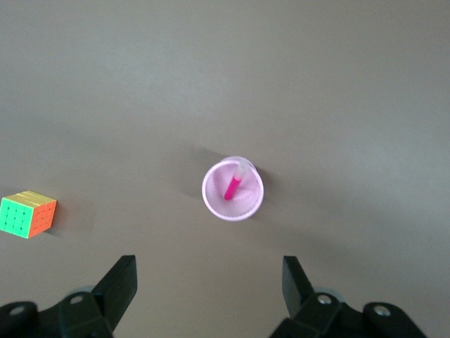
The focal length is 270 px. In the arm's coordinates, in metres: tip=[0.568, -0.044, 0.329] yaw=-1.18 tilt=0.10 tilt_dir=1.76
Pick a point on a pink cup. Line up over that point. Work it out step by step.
Pink cup: at (246, 202)
Where the gripper would land: (238, 193)
Gap right in the image ≈ 0.014 m
Gap up in the image ≈ -0.010 m
Image right, in the arm's axes = (cos(yaw), sin(yaw)) = (cos(-1.18), sin(-1.18)) = (0.381, -0.925)
Image up, in the arm's axes = (-sin(yaw), cos(yaw)) = (0.925, 0.381)
Move = gap right × image right + gap up × image up = 0.014 × (0.381, -0.925) + (-0.010) × (0.925, 0.381) = (-0.004, -0.017) m
Goal = tip + move = (0.568, -0.044) + (-0.004, -0.017) = (0.564, -0.061) m
Length of the move = √((-0.004)² + (-0.017)²) = 0.017 m
Already lined up (within 0.02 m)? 0.017 < 0.02, so yes
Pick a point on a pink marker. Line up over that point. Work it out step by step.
Pink marker: at (242, 168)
Where the gripper would land: (238, 193)
Gap right in the image ≈ 0.012 m
Gap up in the image ≈ 0.051 m
Image right, in the arm's axes = (cos(yaw), sin(yaw)) = (cos(-1.18), sin(-1.18)) = (0.381, -0.925)
Image up, in the arm's axes = (-sin(yaw), cos(yaw)) = (0.925, 0.381)
Move = gap right × image right + gap up × image up = 0.012 × (0.381, -0.925) + 0.051 × (0.925, 0.381) = (0.052, 0.008) m
Goal = tip + move = (0.568, -0.044) + (0.052, 0.008) = (0.620, -0.036) m
Length of the move = √(0.052² + 0.008²) = 0.053 m
Already lined up (within 0.02 m)? 0.053 ≥ 0.02, so no
